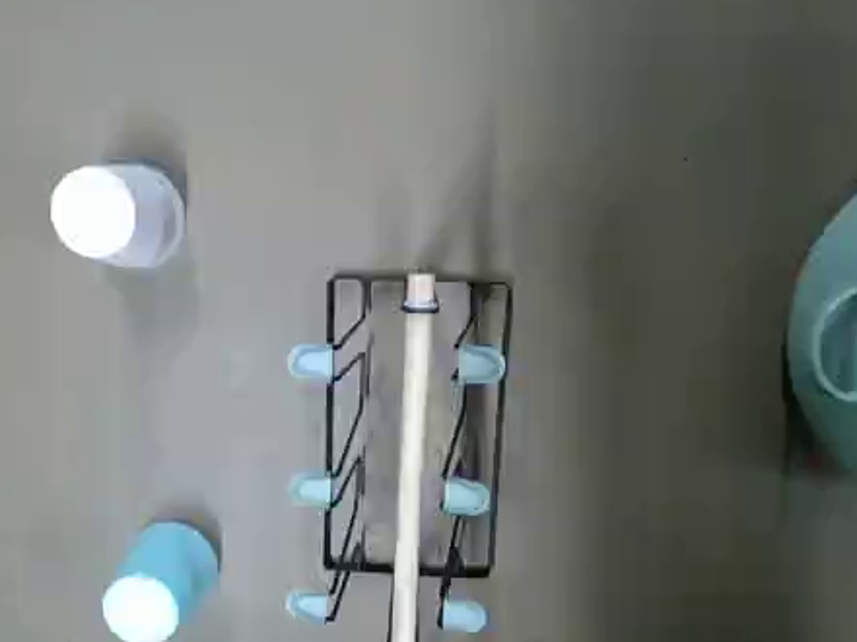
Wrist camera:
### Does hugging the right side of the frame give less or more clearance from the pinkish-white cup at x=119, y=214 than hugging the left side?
More.

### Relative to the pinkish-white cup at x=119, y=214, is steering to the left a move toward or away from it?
Toward.

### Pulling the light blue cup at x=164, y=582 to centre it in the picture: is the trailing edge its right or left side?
Left.

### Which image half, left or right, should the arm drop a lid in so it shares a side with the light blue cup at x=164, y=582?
Left.

